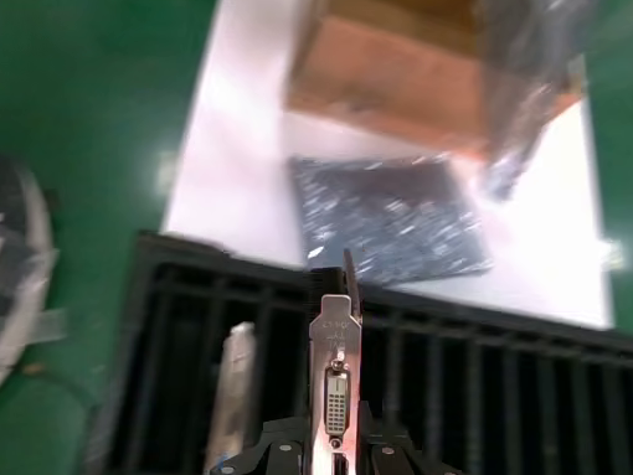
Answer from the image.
the depth at the point at (149, 241)? Tell me briefly. Depth: 0.363 meters.
how far past the point at (98, 452) is the point at (201, 360), depth-wise
Answer in a sentence. I'd say 0.062 meters.
camera to the black container seen at (502, 344) distance pls
Answer in a sentence. It's 0.462 meters away.
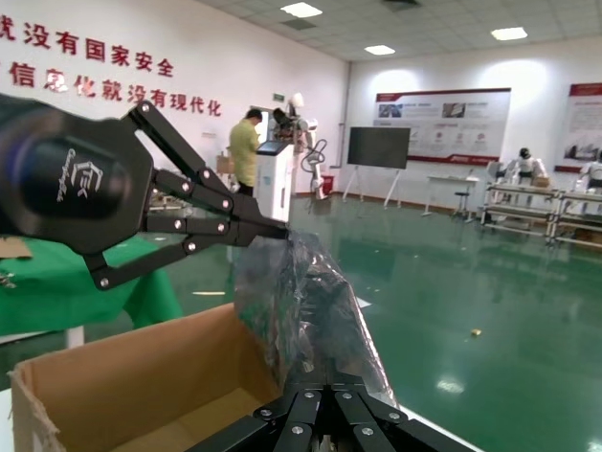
the depth at the glossy green painted floor seen at (473, 283)? Tell me briefly. Depth: 3.397 meters.
how far past the point at (400, 309) is the point at (94, 26), depth-wise
Answer in a sentence. I'd say 1.871 meters.
camera to the point at (501, 171) distance pls
Answer in a sentence. It's 5.764 meters away.
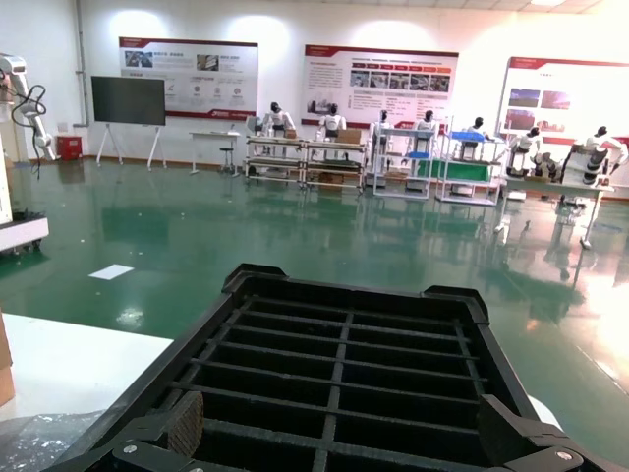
the depth at the point at (100, 339)? Tell me briefly. Depth: 0.639 meters.
how far past the flat bag seen at (39, 437) is the point at (547, 32), depth-wise
Answer in a sentence. I'd say 5.110 meters.
camera to the point at (573, 57) distance pls
Answer in a sentence. It's 5.519 meters away.
